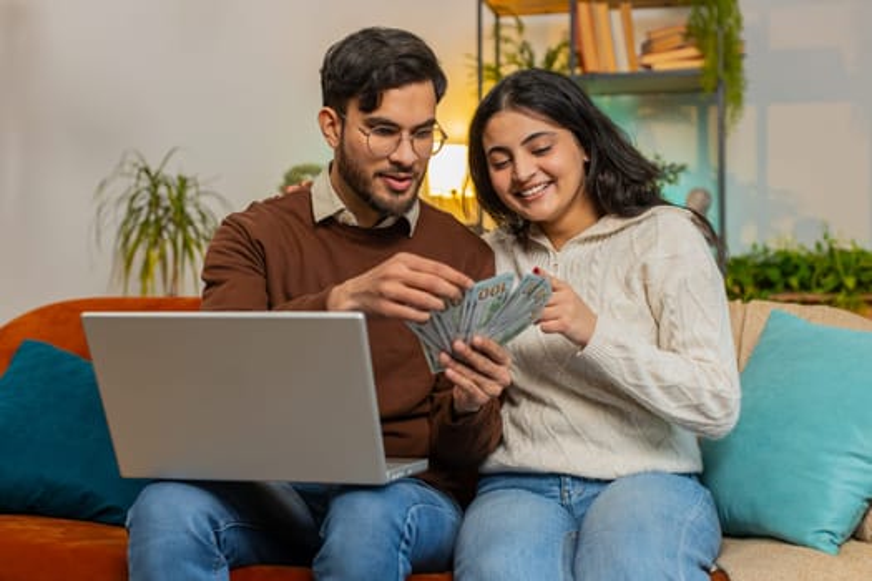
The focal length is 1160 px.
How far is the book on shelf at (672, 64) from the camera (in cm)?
399.4
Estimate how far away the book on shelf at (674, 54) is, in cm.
399.2
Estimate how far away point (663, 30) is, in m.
4.004
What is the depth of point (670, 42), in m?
4.008
